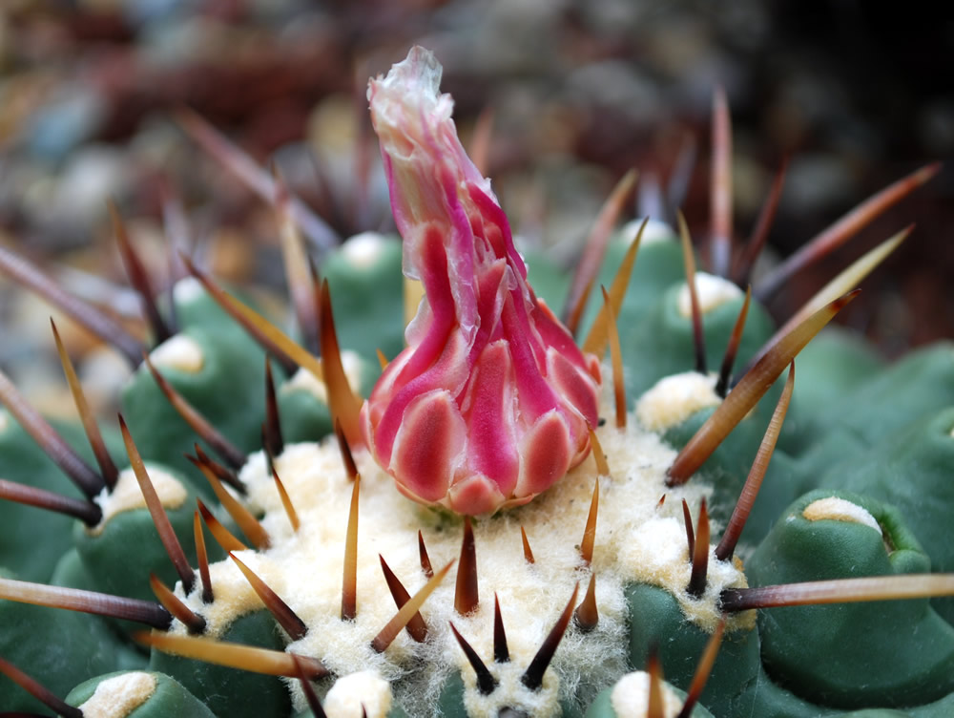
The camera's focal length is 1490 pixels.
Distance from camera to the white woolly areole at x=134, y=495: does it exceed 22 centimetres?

Nope.

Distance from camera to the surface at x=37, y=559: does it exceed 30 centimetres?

Nope.

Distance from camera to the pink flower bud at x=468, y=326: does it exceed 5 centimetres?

Yep.

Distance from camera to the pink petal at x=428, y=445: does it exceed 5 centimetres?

Yep.

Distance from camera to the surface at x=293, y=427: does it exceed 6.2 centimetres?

Yep.

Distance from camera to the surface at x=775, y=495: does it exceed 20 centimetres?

Nope.

